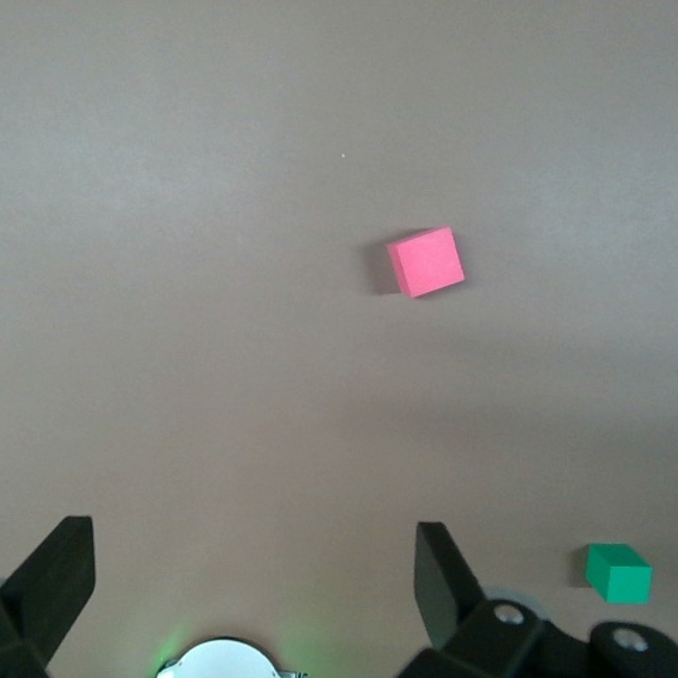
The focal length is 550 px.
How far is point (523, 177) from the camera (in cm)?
61.5
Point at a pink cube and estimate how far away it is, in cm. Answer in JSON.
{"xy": [425, 262], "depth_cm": 57.9}
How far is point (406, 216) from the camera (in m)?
0.626
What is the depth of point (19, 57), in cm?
60.4
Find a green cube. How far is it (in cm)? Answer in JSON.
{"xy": [617, 572], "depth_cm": 64.8}
